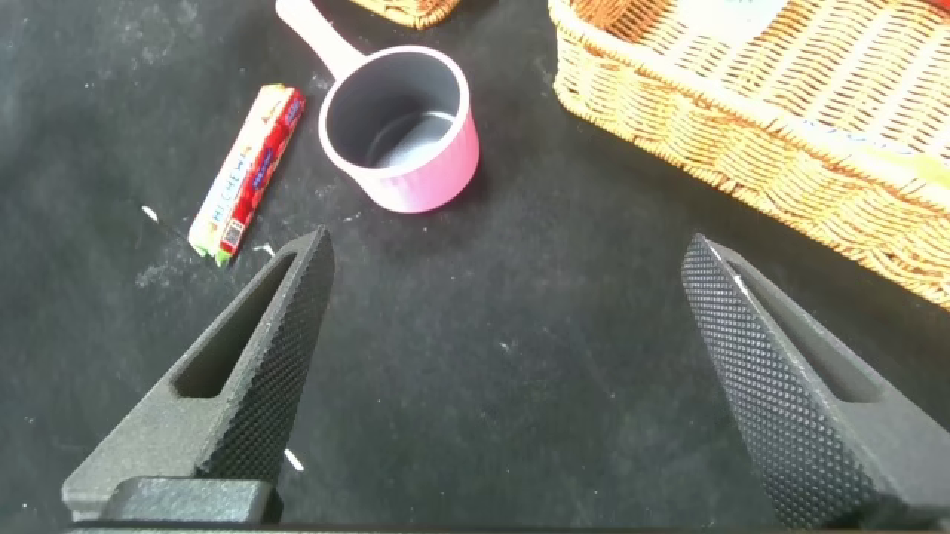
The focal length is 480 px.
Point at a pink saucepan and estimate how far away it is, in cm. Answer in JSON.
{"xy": [397, 125], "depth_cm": 32.6}
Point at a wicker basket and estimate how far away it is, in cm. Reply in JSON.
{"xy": [714, 103], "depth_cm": 21.5}
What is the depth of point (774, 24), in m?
0.295
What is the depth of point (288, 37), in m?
0.385
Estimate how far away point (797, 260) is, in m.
0.247
